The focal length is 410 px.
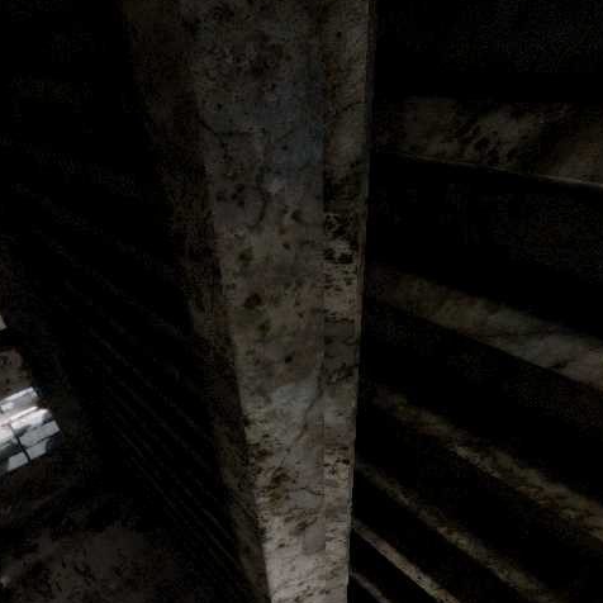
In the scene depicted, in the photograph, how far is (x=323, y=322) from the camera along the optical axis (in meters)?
1.37

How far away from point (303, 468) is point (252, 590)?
3.75ft

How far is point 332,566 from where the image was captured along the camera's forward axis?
2.11 metres

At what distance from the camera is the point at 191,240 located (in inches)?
47.5

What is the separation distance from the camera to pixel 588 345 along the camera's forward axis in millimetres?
1015

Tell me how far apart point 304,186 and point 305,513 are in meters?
1.47

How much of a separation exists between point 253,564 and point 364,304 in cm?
144

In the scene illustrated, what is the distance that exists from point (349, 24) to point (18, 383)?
7.37m

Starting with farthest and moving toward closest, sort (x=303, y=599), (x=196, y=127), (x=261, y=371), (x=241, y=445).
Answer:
(x=303, y=599) → (x=241, y=445) → (x=261, y=371) → (x=196, y=127)

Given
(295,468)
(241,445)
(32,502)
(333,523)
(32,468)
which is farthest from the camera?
(32,468)

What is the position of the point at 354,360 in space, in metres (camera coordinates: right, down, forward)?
(0.19, 0.21, 1.44)

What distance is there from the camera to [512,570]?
1492 millimetres

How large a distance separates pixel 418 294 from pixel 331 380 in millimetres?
448

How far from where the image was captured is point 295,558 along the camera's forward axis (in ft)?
6.43

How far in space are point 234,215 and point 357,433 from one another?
141cm

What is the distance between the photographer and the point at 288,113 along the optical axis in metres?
1.04

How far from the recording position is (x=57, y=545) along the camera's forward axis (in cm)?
701

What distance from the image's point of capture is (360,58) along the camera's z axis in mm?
1003

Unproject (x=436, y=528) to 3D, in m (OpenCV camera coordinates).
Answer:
(0.62, 1.04, 1.74)

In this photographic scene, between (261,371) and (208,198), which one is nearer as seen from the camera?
(208,198)

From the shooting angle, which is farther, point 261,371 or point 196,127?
point 261,371

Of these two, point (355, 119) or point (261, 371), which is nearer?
point (355, 119)

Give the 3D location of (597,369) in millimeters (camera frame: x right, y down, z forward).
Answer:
(797, 183, 1018)
